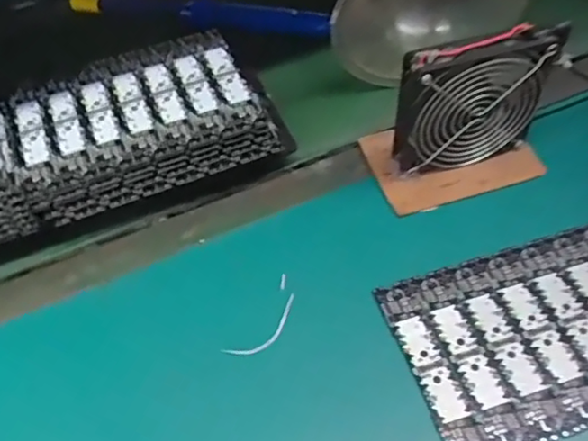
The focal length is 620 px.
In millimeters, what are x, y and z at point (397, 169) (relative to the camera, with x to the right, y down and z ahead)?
(94, -46, 569)

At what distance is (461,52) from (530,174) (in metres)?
0.152

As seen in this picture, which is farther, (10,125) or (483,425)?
(10,125)

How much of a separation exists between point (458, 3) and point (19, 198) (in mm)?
489

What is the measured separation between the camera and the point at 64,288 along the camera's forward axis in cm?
51.1

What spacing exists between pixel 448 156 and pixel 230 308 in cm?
23.5

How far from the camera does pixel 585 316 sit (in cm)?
46.9

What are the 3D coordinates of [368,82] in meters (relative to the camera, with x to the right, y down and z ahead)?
(0.078, -0.144, 0.649)

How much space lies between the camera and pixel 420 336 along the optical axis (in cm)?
46.7

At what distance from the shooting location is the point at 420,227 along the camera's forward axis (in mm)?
543

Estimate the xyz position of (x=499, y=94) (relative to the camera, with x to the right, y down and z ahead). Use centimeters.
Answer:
(17.0, -10.4, 51.5)

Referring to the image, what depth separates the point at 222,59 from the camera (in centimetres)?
59.2

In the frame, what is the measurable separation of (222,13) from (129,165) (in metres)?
0.303

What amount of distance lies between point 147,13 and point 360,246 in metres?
0.416

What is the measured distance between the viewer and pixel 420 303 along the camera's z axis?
1.587ft

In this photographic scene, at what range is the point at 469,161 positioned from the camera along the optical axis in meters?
0.569

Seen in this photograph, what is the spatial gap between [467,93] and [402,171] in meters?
0.093

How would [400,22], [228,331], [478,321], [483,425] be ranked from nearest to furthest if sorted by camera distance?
[483,425] < [478,321] < [228,331] < [400,22]

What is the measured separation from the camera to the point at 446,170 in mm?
567

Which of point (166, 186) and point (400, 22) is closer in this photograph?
point (166, 186)

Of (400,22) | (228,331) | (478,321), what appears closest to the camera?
(478,321)

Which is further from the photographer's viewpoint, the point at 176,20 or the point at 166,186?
the point at 176,20

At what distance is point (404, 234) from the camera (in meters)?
0.541
